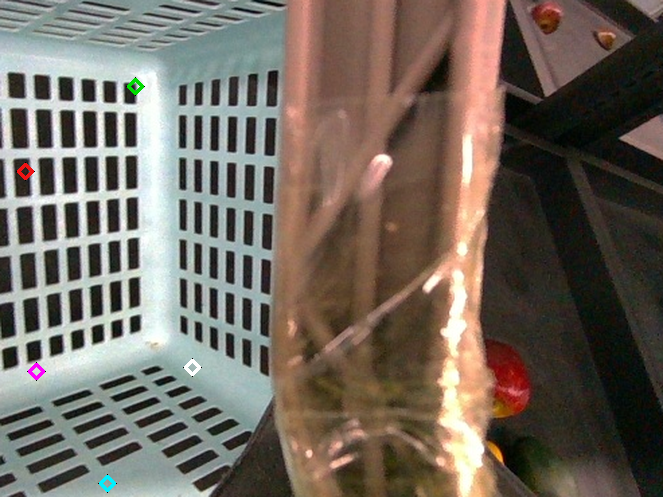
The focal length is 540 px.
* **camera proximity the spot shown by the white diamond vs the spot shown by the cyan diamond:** the spot shown by the cyan diamond
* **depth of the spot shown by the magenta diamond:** 309 millimeters
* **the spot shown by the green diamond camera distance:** 323 millimeters
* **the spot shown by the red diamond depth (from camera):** 289 millimeters
